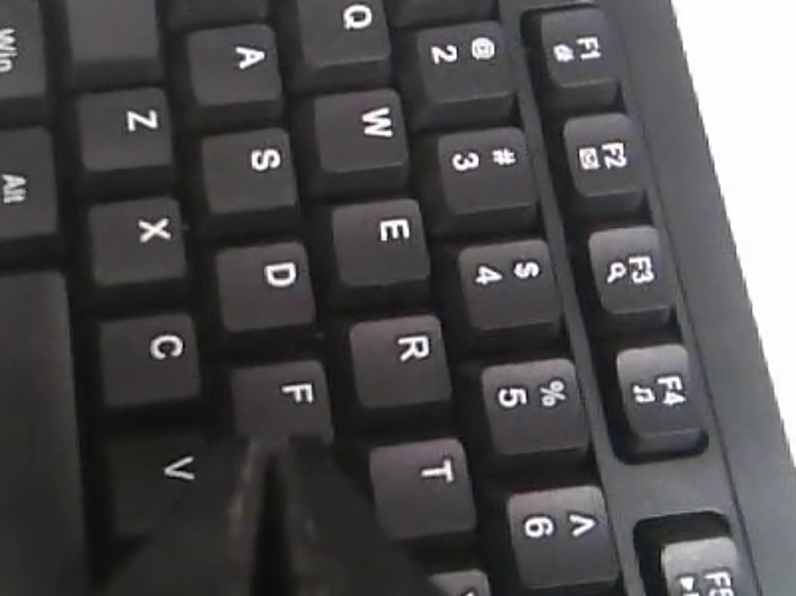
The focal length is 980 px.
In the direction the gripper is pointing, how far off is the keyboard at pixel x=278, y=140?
approx. 5.6 cm
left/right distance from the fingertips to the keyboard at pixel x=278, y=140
0.3 cm to the right
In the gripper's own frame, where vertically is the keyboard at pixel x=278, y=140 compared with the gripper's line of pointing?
4.0 cm up
